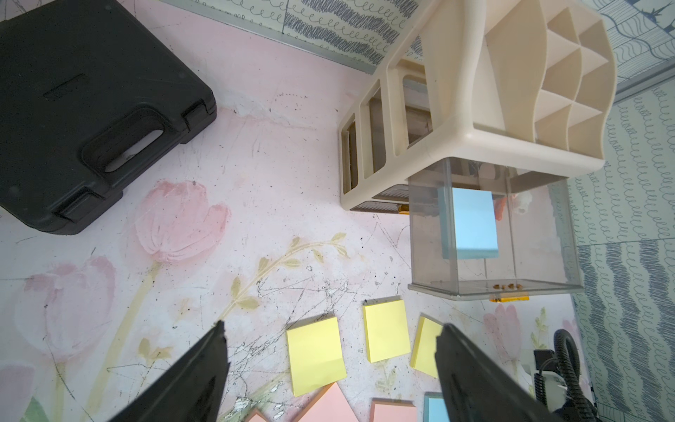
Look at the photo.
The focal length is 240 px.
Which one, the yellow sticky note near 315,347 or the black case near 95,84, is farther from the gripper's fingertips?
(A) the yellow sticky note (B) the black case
(B) the black case

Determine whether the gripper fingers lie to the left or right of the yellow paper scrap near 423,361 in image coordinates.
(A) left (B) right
(A) left

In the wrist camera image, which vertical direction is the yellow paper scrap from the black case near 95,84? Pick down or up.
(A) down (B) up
(A) down

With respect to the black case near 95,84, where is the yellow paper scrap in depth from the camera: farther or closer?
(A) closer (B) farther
(B) farther

